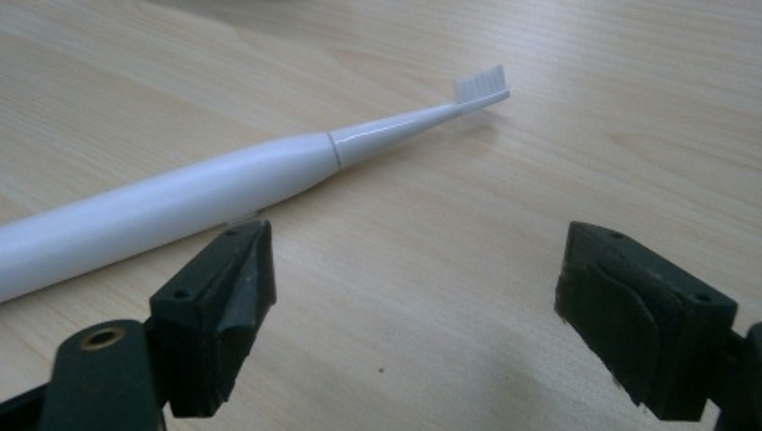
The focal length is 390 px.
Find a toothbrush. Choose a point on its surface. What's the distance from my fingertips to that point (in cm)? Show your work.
Where the fingertips would meet: at (411, 238), depth ≈ 11.2 cm
Toothbrush: at (88, 234), depth ≈ 14.5 cm
Forward = object depth - fingertip depth = 14.5 - 11.2 = 3.3 cm
Right of the fingertips ≈ -11.8 cm
Down from the fingertips ≈ 0.1 cm
Total distance = √(forward² + right² + down²) = √(3.3² + (-11.8)² + 0.1²) = 12.3 cm
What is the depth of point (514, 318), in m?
0.132
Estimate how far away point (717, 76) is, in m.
0.178
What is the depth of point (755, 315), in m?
0.125
